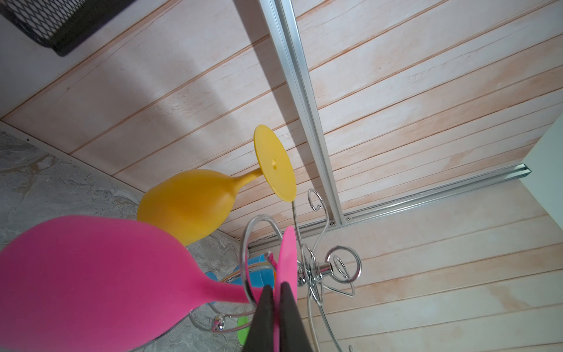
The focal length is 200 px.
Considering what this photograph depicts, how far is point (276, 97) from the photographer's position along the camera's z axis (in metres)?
0.330

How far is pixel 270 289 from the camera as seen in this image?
0.288ft

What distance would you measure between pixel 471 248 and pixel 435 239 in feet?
0.295

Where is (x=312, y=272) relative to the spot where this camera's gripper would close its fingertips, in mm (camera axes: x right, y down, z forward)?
(38, 36, 108)

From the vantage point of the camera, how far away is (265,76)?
298 mm

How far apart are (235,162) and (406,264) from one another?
620 mm

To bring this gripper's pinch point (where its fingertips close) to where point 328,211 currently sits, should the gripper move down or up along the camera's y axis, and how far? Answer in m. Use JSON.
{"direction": "down", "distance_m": 0.048}

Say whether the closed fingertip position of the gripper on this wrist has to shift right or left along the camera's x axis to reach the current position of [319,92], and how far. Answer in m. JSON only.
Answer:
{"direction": "right", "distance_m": 0.076}

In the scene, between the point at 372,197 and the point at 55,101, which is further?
the point at 372,197

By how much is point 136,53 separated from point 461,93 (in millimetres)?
560

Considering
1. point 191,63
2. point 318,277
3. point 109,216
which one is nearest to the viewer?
point 318,277

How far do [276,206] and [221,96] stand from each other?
0.387m

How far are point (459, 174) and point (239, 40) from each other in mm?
749

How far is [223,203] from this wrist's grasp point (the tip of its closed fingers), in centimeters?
13.7

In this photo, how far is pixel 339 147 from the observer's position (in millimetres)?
460

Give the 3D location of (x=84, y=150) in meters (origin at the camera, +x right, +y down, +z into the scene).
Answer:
(-0.324, -0.049, 0.333)

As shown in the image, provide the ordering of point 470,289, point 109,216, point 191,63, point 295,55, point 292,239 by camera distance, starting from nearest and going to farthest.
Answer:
point 292,239 < point 295,55 < point 191,63 < point 109,216 < point 470,289

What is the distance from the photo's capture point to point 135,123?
0.315 m

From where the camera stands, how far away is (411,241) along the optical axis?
65.6 centimetres

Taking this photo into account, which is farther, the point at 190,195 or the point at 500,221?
the point at 500,221

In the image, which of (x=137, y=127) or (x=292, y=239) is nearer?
(x=292, y=239)

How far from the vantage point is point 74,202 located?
301 millimetres

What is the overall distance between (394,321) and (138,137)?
792mm

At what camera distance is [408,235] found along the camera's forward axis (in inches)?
26.27

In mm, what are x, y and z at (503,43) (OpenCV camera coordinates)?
(376, -213, 326)

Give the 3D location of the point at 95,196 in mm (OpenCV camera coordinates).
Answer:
(-301, 23, 329)

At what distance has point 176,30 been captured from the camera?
0.235 meters
